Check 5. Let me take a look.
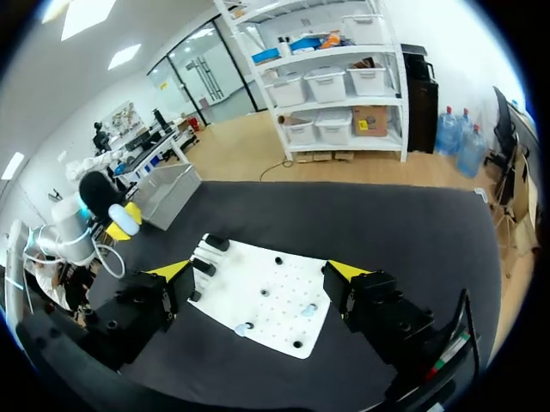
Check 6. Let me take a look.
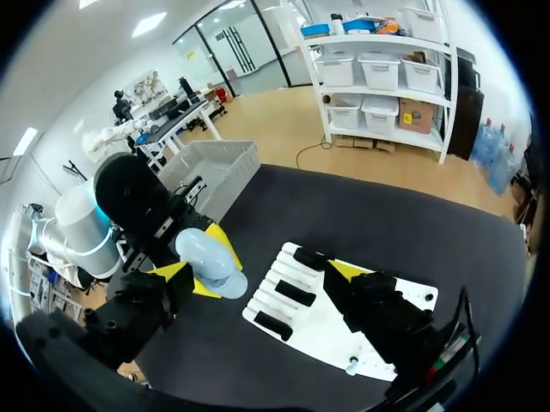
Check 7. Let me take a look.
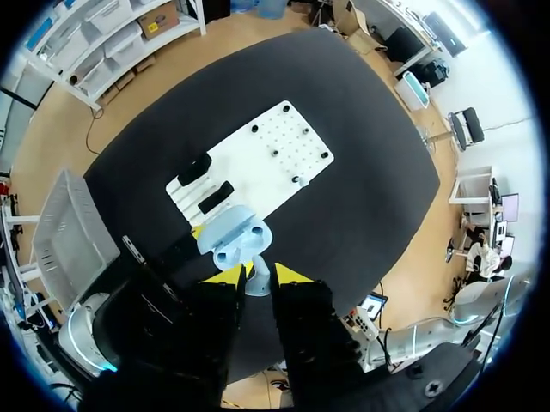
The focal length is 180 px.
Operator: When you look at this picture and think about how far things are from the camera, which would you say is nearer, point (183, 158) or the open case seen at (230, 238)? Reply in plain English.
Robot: Between point (183, 158) and the open case seen at (230, 238), the one that comes first in depth is the open case seen at (230, 238).
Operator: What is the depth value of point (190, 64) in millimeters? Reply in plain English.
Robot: Along the camera's viewing axis, point (190, 64) is 1025 millimetres out.
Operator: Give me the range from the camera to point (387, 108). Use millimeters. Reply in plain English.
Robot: Seen from the camera, point (387, 108) lies at a depth of 380 millimetres.
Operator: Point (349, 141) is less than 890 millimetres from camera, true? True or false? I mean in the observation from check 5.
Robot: false
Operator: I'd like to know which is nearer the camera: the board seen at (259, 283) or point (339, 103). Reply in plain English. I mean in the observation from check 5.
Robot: Depth-wise, of the board seen at (259, 283) and point (339, 103), the nearer is the board seen at (259, 283).
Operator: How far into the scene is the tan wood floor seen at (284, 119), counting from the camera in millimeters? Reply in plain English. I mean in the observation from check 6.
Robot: The tan wood floor seen at (284, 119) has a depth from the camera of 2237 millimetres.
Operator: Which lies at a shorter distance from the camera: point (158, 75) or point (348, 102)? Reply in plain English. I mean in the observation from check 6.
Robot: When point (158, 75) and point (348, 102) are compared by distance to the camera, the closer is point (348, 102).
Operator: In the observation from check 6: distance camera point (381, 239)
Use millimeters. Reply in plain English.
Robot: Seen from the camera, point (381, 239) lies at a depth of 261 millimetres.
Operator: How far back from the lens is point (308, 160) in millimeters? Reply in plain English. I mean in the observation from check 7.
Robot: The camera's distance to point (308, 160) comes out to 336 millimetres.
